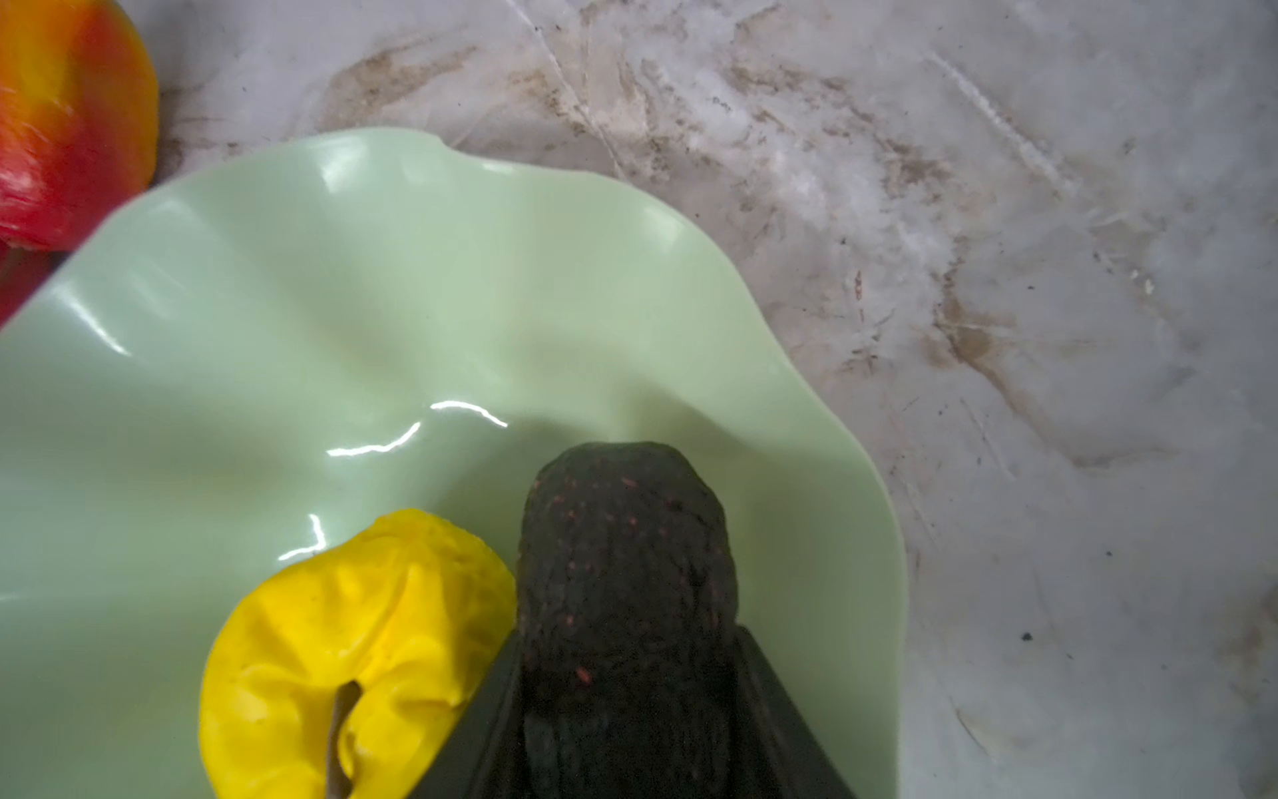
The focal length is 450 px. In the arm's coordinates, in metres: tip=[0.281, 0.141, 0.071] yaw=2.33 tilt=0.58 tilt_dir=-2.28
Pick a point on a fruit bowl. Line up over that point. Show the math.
Fruit bowl: pixel (343, 328)
Going straight down, the gripper lands at: (625, 649)
Error right in the image ≈ -0.080 m
Error up in the image ≈ 0.070 m
Image right, in the arm's axes = (cos(yaw), sin(yaw)) = (cos(2.33), sin(2.33)) = (-0.688, 0.725)
Image up, in the arm's axes = (-sin(yaw), cos(yaw)) = (-0.725, -0.688)
Move = error right × image right + error up × image up = -0.080 × (-0.688, 0.725) + 0.070 × (-0.725, -0.688) = (0.004, -0.106) m
Goal = tip + move = (0.281, 0.141) + (0.004, -0.106) = (0.285, 0.035) m
Distance to move = √(0.004² + (-0.106)²) = 0.106 m
Lined up already (within 0.02 m)? 0.106 ≥ 0.02, so no
